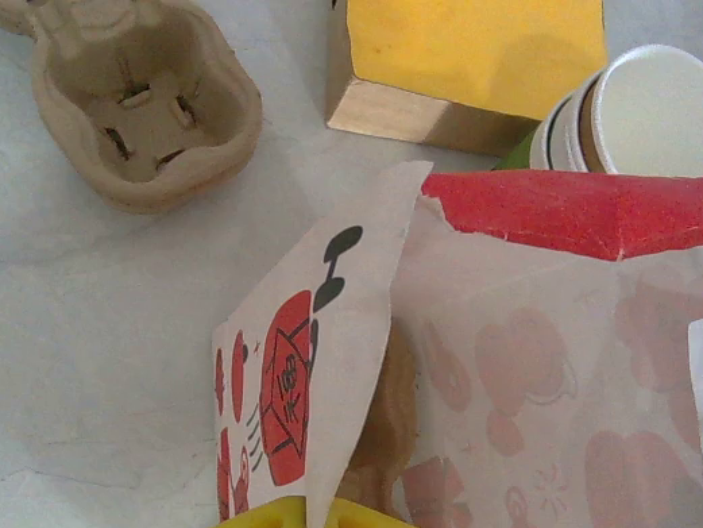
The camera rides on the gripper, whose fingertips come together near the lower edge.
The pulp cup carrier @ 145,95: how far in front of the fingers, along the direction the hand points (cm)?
27.3
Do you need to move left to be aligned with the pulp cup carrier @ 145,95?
yes
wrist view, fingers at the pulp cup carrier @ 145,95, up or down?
up
